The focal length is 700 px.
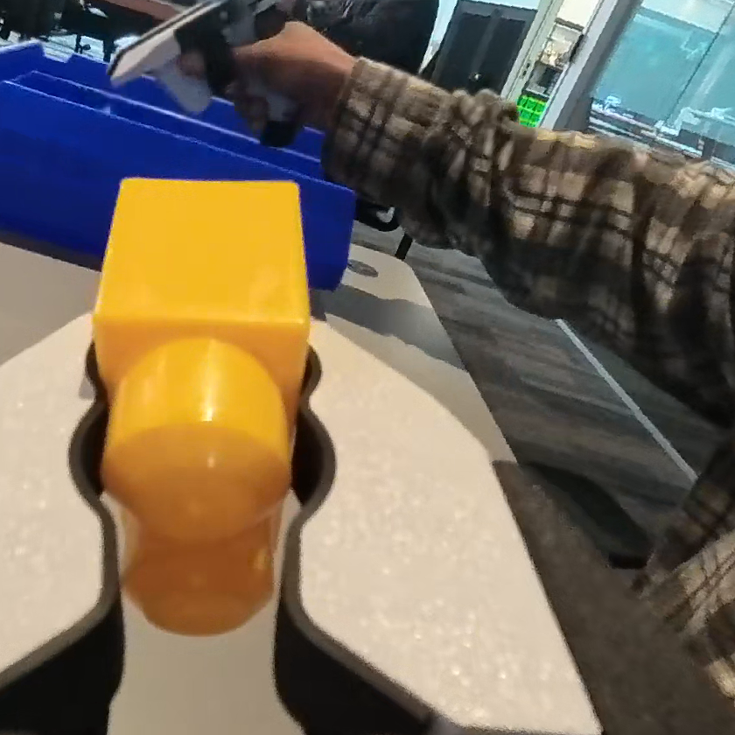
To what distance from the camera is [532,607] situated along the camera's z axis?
0.079 metres

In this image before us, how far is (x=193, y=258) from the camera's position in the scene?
104 millimetres

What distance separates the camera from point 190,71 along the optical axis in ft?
1.636

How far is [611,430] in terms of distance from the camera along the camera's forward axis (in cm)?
272.0
